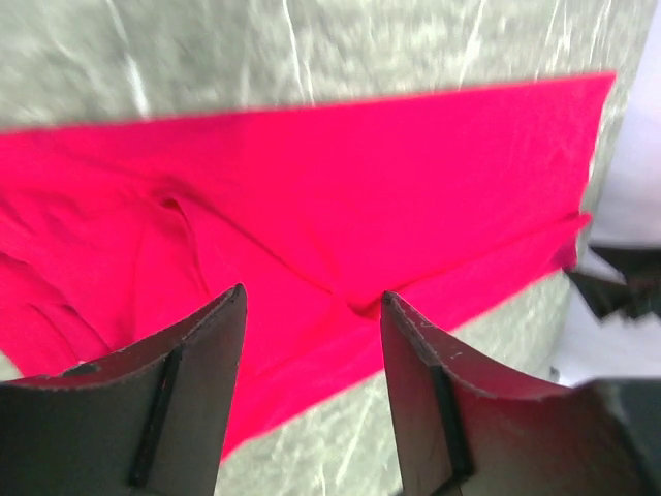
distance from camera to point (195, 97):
23.0 centimetres
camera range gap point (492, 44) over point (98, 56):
16.1 centimetres
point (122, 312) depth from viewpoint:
24.2 centimetres
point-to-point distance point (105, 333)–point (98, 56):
15.3 centimetres
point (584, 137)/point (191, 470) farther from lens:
point (584, 137)
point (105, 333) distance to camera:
24.0 centimetres
